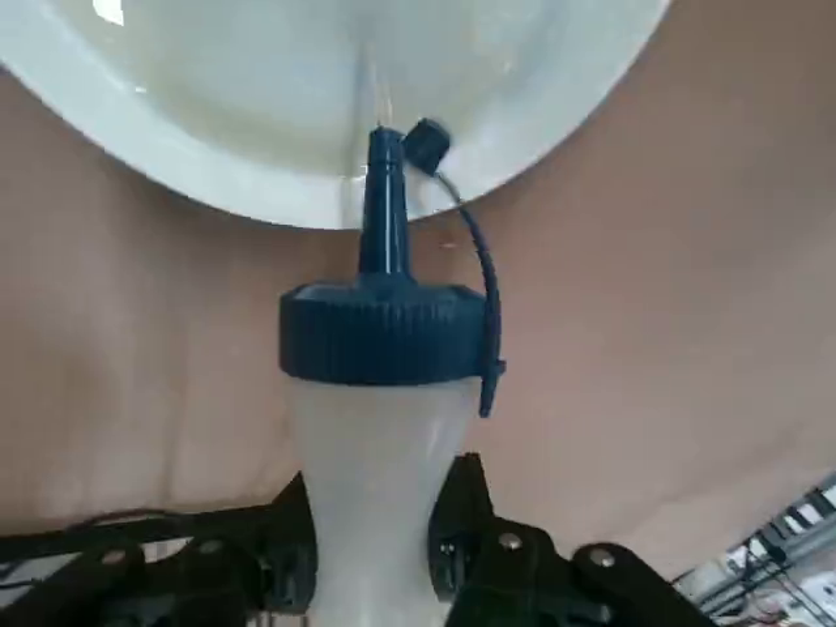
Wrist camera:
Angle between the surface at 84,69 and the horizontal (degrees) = 29
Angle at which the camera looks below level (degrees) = 44
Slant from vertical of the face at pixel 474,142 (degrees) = 56
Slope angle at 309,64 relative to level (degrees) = 6
